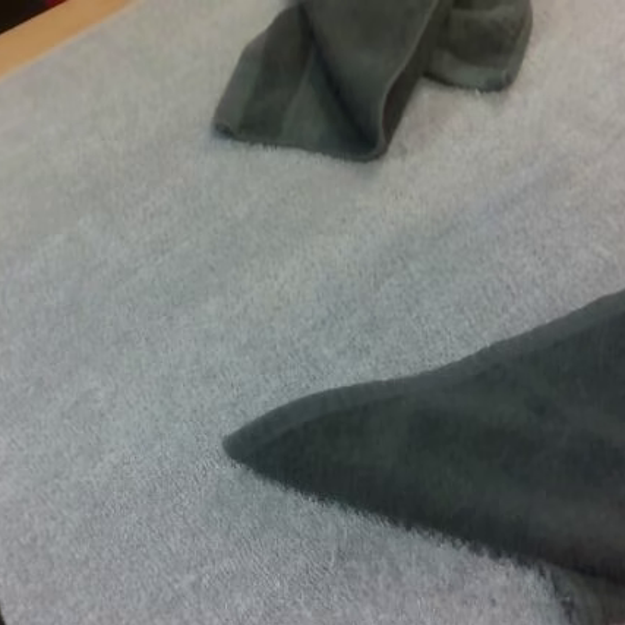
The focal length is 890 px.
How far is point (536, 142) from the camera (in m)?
0.524
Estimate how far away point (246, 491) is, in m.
0.409
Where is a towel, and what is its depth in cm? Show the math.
Position in the image: (322, 84)
Edges: (230, 80), (513, 80)
Span in the image = 513 - 230 = 283 px
Physical span ≈ 17.4 cm
Depth = focal length × physical span / span in the image = 890 × 17.4 / 283 = 54.7 cm
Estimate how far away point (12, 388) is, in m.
0.445
